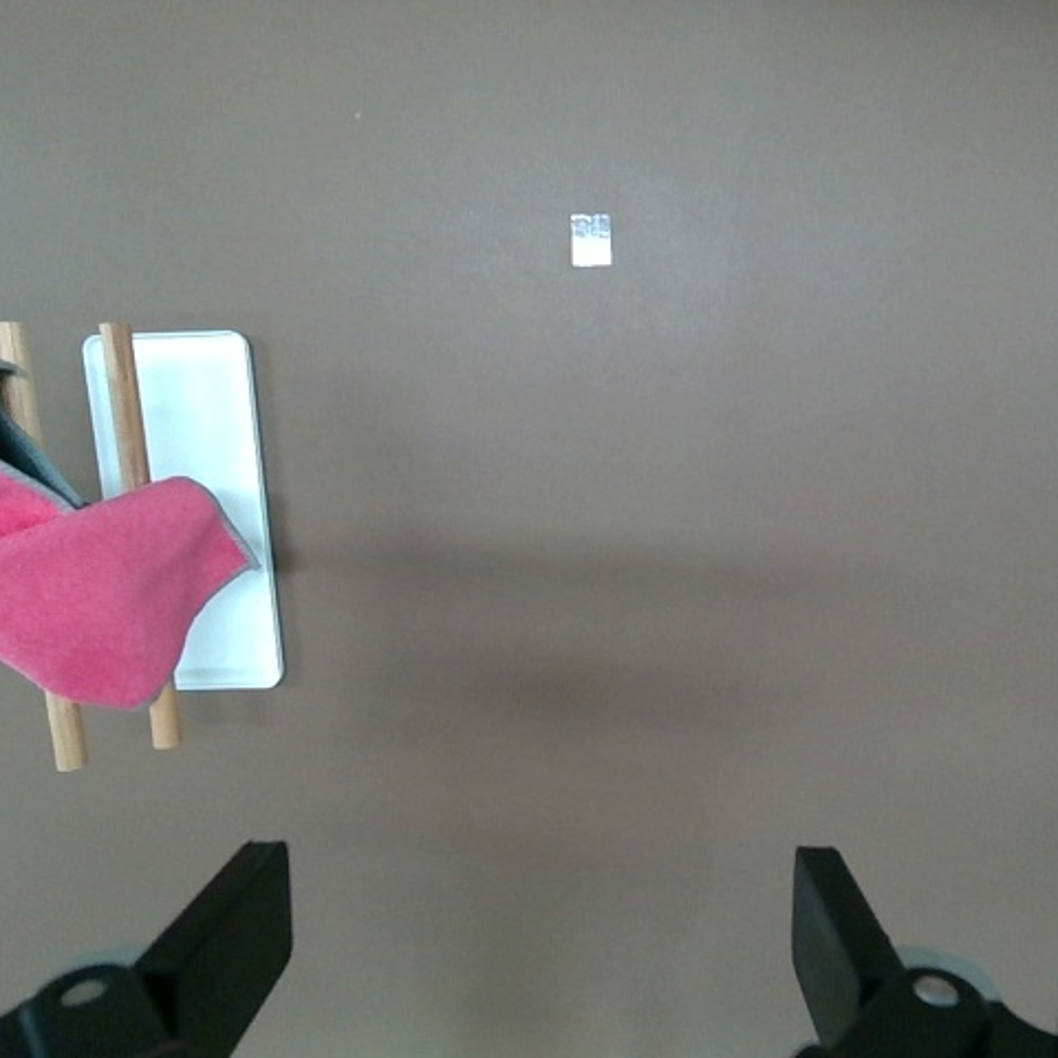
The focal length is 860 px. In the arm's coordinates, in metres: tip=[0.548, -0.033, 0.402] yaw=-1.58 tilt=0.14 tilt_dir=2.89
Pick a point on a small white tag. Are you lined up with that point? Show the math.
Small white tag: pixel (589, 239)
Going straight down, the gripper lands at: (604, 496)
Error right in the picture ≈ -0.007 m
Error up in the picture ≈ 0.162 m
Picture right, in the arm's axes = (cos(yaw), sin(yaw)) = (cos(-1.58), sin(-1.58)) = (-0.009, -1.000)
Picture up, in the arm's axes = (-sin(yaw), cos(yaw)) = (1.000, -0.009)
Move = error right × picture right + error up × picture up = -0.007 × (-0.009, -1.000) + 0.162 × (1.000, -0.009) = (0.162, 0.006) m
Target = tip + move = (0.548, -0.033) + (0.162, 0.006) = (0.710, -0.027) m
Length of the move = √(0.162² + 0.006²) = 0.162 m
Lined up (within 0.02 m)? 0.162 ≥ 0.02, so no
